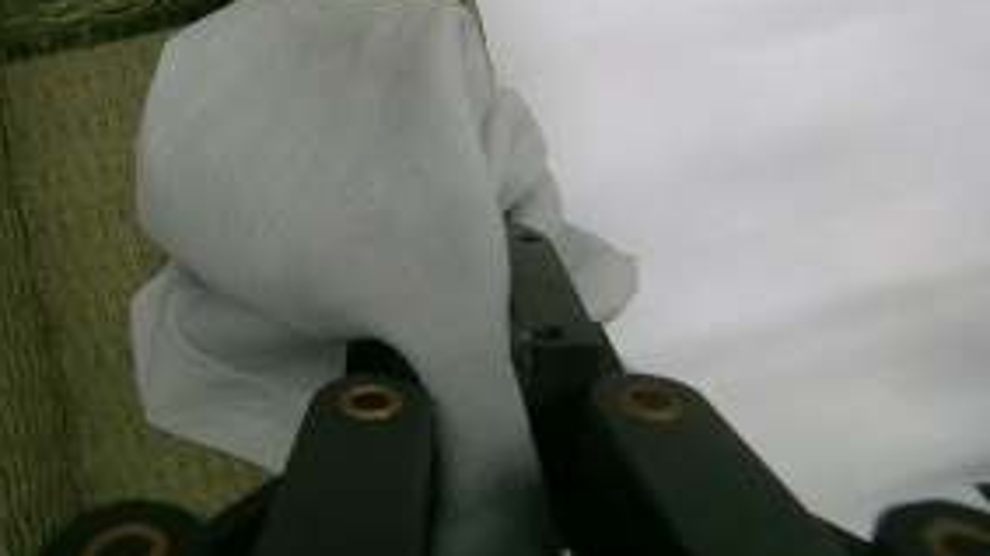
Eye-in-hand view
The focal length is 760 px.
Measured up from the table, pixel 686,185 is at 0 mm.
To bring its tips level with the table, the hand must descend 317 mm.
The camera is 431 mm above the table.
